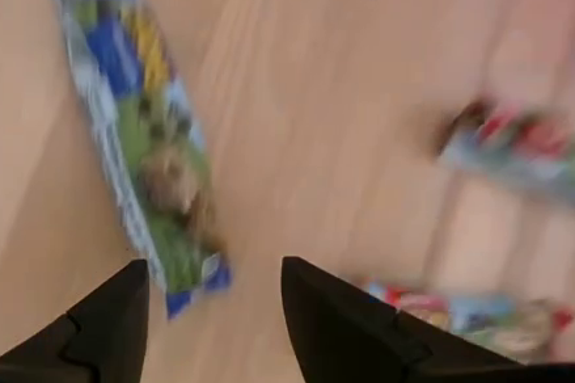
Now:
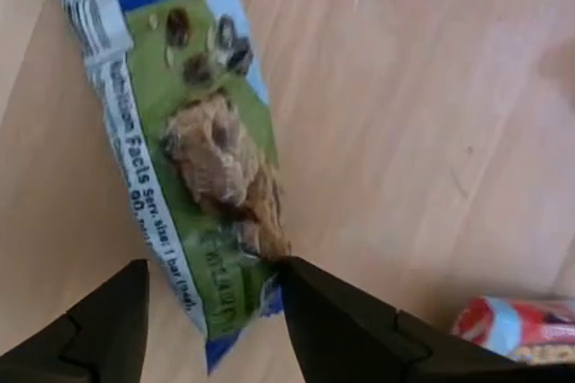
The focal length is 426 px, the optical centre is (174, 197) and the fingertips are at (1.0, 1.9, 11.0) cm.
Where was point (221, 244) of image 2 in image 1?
[176, 237]
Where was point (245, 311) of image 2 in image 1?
[192, 278]
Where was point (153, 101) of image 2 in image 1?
[132, 150]
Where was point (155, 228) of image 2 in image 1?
[134, 227]
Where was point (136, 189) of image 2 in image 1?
[122, 203]
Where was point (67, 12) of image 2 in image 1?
[80, 98]
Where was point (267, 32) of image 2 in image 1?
[204, 107]
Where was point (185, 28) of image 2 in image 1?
[149, 108]
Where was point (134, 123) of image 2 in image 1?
[120, 164]
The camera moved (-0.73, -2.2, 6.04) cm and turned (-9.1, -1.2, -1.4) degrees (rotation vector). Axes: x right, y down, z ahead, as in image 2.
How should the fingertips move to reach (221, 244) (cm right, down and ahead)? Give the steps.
In image 1: (176, 237)
Lens distortion: small
Corrected for the turn = (176, 237) rotated by (9.1, 1.2, 1.4) degrees = (185, 169)
Shift in y = 169 − 244 = -75 px
Pixels from centre = 169 − 197 = -28 px
Depth = (focal length × move down − pixels from centre × move ahead) ÷ shift = (426 × (-2.2) − (-28) × 6.04) ÷ (-75) = (-937.2 − (-169.12)) ÷ (-75) = -768.08 ÷ (-75) = 10.2 cm
Right of the camera = (x − centre x) × depth ÷ focal length = (221 − 174) × 10.2 ÷ 426 = 1.1 cm
Down from the camera = (y − centre y) × depth ÷ focal length = (244 − 197) × 10.2 ÷ 426 = 1.1 cm
From the fingertips = (right, down, depth) − fingertips = (1.1, 1.1, 10.2) − (1.0, 1.9, 11.0) = (0.1, -0.8, -0.8) cm
Between the fingers? yes
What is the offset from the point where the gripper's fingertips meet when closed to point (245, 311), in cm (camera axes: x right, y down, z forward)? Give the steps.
In image 1: (192, 278)
Lens distortion: small
Corrected for the turn = (192, 278) rotated by (9.1, 1.2, 1.4) degrees = (199, 210)
Shift in y = 210 − 311 = -101 px
Pixels from centre = 210 − 197 = 13 px
Depth = (focal length × move down − pixels from centre × move ahead) ÷ shift = (426 × (-2.2) − 13 × 6.04) ÷ (-101) = (-937.2 − 78.52) ÷ (-101) = -1015.72 ÷ (-101) = 10.1 cm
Right of the camera = (x − centre x) × depth ÷ focal length = (245 − 174) × 10.1 ÷ 426 = 1.7 cm
Down from the camera = (y − centre y) × depth ÷ focal length = (311 − 197) × 10.1 ÷ 426 = 2.7 cm
From the fingertips = (right, down, depth) − fingertips = (1.7, 2.7, 10.1) − (1.0, 1.9, 11.0) = (0.7, 0.8, -0.9) cm
Between the fingers? yes
